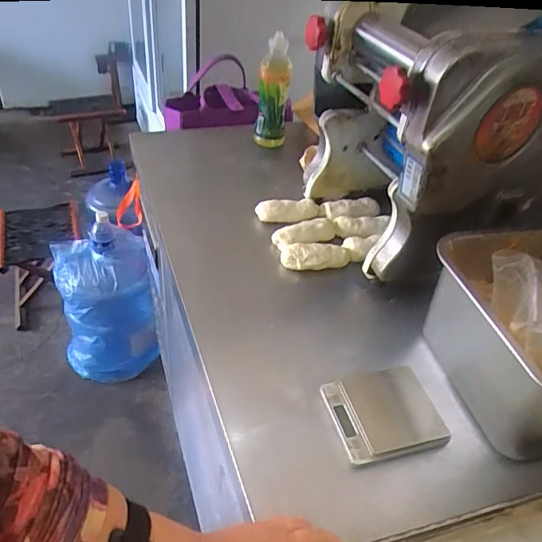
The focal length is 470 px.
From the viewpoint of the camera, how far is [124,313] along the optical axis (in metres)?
1.321

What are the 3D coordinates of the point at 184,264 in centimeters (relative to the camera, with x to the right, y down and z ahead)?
(-17.2, -1.4, 93.8)

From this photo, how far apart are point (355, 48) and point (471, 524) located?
65.8 centimetres

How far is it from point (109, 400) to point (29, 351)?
1.007 feet

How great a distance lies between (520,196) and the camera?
2.293 ft

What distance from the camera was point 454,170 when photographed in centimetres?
57.4

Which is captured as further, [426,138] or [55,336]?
[55,336]

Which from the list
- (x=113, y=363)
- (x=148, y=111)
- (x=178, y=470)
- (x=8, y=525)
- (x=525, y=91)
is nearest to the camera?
(x=8, y=525)

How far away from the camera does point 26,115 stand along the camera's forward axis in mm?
2178

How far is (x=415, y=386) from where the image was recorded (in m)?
0.582

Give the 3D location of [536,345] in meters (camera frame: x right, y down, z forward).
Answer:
(0.248, 0.070, 0.439)

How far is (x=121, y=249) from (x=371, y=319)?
2.687 ft

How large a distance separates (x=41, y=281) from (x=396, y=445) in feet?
4.422

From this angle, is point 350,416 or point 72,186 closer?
point 350,416

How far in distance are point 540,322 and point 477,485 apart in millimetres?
213

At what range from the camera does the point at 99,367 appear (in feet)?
4.632

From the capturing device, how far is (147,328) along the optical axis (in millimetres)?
1395

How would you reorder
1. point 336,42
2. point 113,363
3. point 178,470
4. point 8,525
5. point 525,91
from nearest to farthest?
1. point 8,525
2. point 525,91
3. point 336,42
4. point 178,470
5. point 113,363

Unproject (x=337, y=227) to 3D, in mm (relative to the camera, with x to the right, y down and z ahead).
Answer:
(117, -76, 826)

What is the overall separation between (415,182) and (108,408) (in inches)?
45.85

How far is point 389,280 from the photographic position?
72.5cm

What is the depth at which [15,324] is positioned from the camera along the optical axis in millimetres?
1538

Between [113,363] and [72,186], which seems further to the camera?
[72,186]
